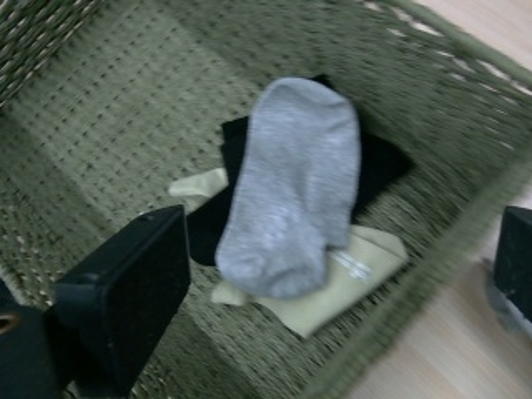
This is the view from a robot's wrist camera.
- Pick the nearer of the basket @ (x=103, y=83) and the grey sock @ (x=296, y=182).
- The grey sock.
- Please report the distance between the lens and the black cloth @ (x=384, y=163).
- Approx. 24.9 centimetres.
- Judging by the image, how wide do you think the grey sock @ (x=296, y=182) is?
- Approx. 7.6 centimetres.
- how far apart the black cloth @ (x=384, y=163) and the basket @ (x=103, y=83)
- Approx. 26.1 centimetres.
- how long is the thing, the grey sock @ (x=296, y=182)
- Approx. 13.7 centimetres.
